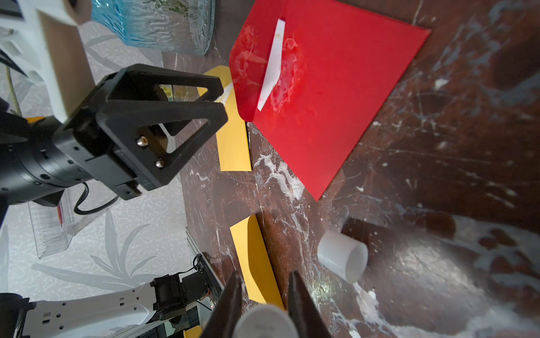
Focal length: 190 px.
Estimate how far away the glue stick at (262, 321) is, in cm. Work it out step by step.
Actual span ≈ 1.9 cm
Edges: (237, 321), (292, 321)
Apparent span = 292 − 237 = 55 px
Distance from the camera = focal length × actual span / apparent span = 190 × 1.9 / 55 = 6.6 cm
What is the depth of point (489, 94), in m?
0.07
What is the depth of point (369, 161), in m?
0.11
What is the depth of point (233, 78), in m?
0.17
